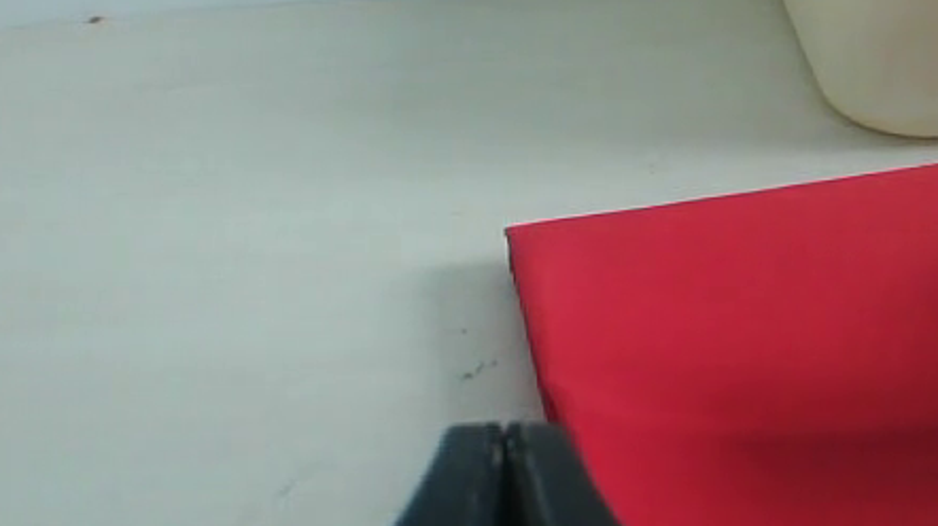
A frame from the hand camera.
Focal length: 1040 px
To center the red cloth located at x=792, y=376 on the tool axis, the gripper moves 9.6 centimeters right and 9.9 centimeters down.
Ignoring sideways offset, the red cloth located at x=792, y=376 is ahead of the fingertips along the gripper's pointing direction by 20.8 centimeters.
